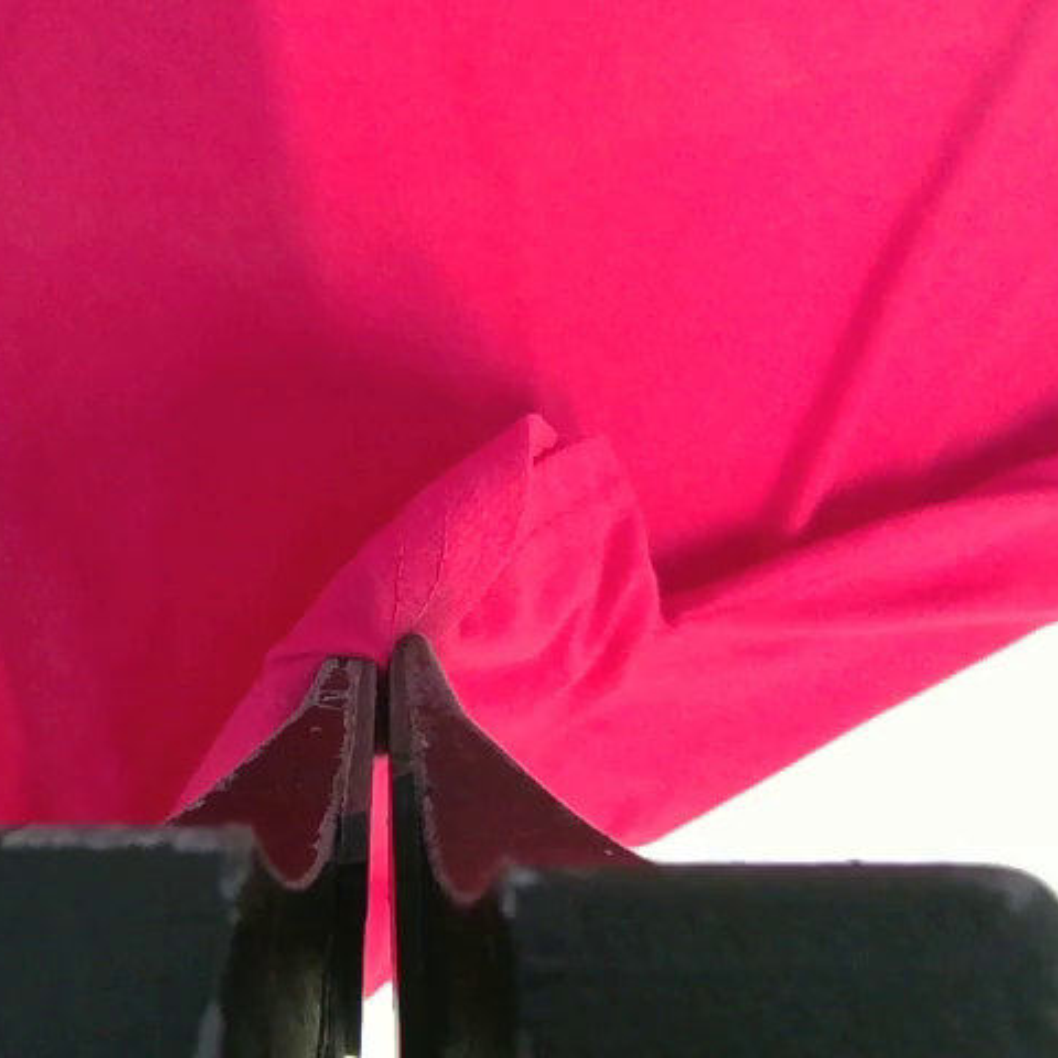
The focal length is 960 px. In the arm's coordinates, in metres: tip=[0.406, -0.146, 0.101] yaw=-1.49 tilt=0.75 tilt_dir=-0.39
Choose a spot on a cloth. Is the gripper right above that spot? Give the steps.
Cloth: pixel (73, 358)
Where the gripper would land: (241, 530)
Error right in the picture ≈ -0.036 m
Error up in the picture ≈ 0.040 m
Picture right, in the arm's axes = (cos(yaw), sin(yaw)) = (cos(-1.49), sin(-1.49)) = (0.081, -0.997)
Picture up, in the arm's axes = (-sin(yaw), cos(yaw)) = (0.997, 0.081)
Move = error right × picture right + error up × picture up = -0.036 × (0.081, -0.997) + 0.040 × (0.997, 0.081) = (0.037, 0.039) m
Target = tip + move = (0.406, -0.146) + (0.037, 0.039) = (0.443, -0.107) m
Length of the move = √(0.037² + 0.039²) = 0.054 m
Lined up (within 0.02 m)? 0.054 ≥ 0.02, so no
